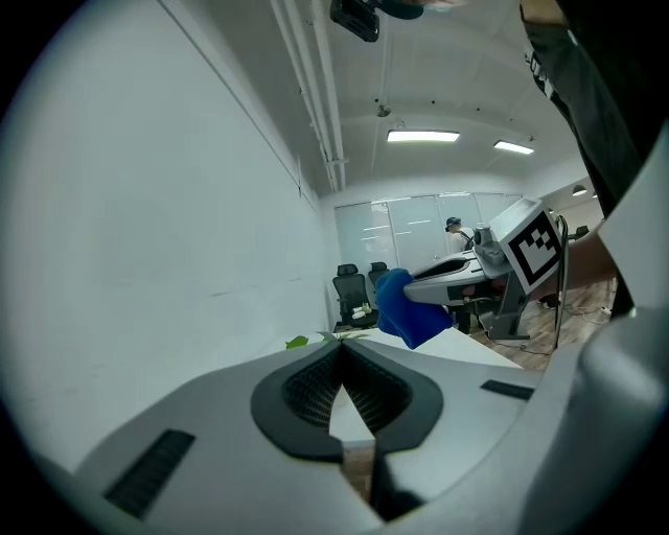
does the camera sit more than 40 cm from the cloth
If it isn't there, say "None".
No.
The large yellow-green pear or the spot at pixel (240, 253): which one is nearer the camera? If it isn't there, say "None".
None
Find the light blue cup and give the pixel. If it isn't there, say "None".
None
